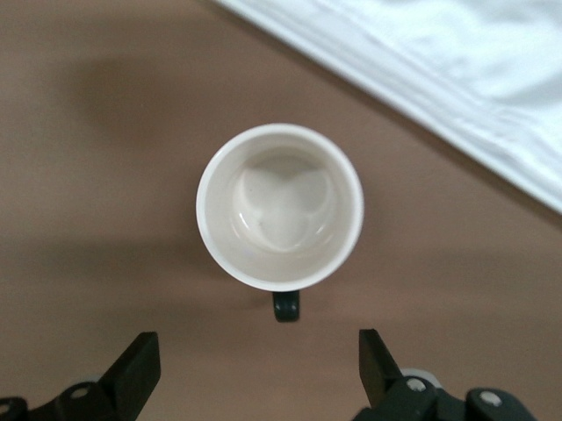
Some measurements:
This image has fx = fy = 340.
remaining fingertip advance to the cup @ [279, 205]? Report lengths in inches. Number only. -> 4.1
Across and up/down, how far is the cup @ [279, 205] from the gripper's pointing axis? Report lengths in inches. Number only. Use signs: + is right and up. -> [0.4, 2.1]
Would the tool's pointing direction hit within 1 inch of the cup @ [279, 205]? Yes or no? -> No
